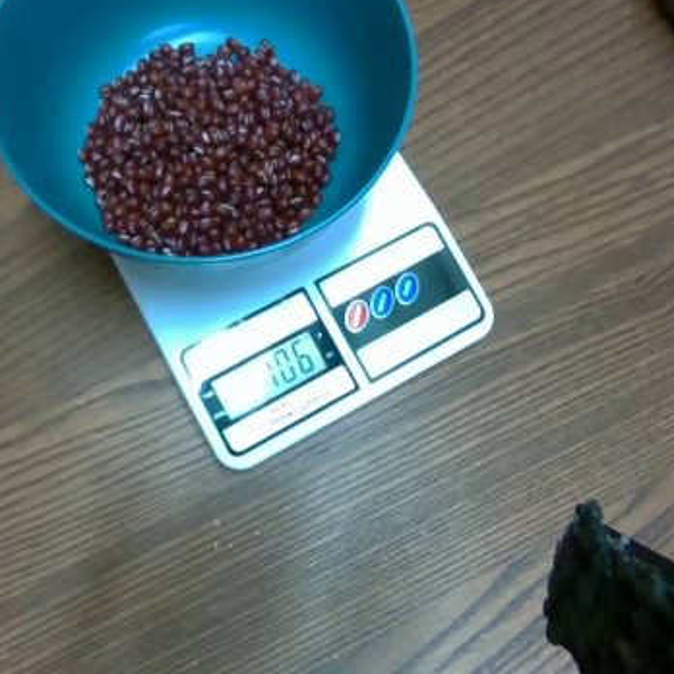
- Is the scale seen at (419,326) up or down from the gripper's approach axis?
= down
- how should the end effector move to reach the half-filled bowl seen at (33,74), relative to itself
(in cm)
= 9.8 left; 5.2 up; 21.4 forward
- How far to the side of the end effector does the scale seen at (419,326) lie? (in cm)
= 7.4 right
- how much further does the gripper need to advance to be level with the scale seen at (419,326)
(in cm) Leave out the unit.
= 20.4
